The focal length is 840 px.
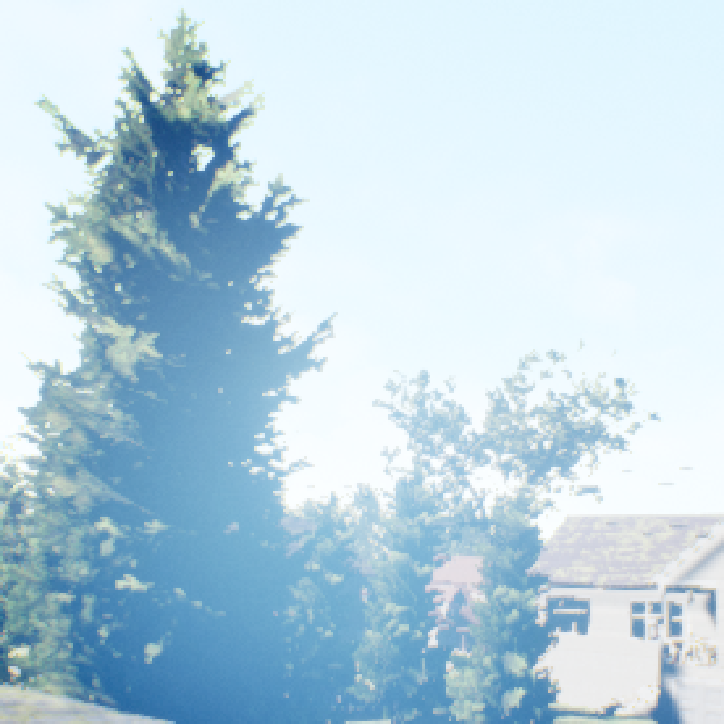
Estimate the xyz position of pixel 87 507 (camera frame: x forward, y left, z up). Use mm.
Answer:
(14362, 4519, -2497)

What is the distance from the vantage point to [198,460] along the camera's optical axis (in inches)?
582

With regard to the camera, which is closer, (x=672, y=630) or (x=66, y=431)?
(x=66, y=431)

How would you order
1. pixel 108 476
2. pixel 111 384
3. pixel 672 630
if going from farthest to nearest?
pixel 672 630 > pixel 108 476 > pixel 111 384

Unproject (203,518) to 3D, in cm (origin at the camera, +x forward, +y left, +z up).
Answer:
(1445, 264, -272)

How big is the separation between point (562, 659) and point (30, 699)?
35.1 m

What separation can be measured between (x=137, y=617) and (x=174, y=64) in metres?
10.1

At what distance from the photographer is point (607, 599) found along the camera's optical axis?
41.4m

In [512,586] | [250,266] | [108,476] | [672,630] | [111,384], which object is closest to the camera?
[111,384]

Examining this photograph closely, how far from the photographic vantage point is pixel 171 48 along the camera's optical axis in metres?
15.7

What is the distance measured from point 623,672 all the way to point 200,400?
3261 centimetres

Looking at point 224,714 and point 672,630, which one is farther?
point 672,630

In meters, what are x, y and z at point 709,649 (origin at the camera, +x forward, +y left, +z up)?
(34.52, -15.17, -12.55)

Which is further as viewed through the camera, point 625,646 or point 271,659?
point 625,646

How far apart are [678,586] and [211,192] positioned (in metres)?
28.7

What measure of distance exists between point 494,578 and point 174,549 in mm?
22610

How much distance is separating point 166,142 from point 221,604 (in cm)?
831

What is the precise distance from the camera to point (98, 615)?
13898 millimetres

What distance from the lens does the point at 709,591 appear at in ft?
118

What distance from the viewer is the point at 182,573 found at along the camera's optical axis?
50.7 ft

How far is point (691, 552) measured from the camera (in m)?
33.8

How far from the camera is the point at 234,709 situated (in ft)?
51.9

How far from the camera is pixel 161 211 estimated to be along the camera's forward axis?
49.7 ft
